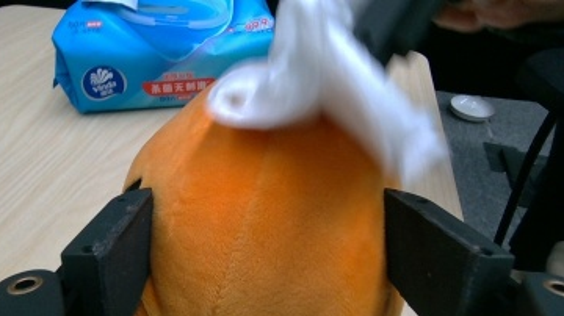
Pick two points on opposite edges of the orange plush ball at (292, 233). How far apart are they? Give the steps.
Physical size: about 6.0 cm
Opposite edges: (153, 231), (383, 235)
Size in the image = sqrt((383 - 153)^2 + (235 - 231)^2) = 230 px
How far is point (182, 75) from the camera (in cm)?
28.5
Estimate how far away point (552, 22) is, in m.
0.179
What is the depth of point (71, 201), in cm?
23.4
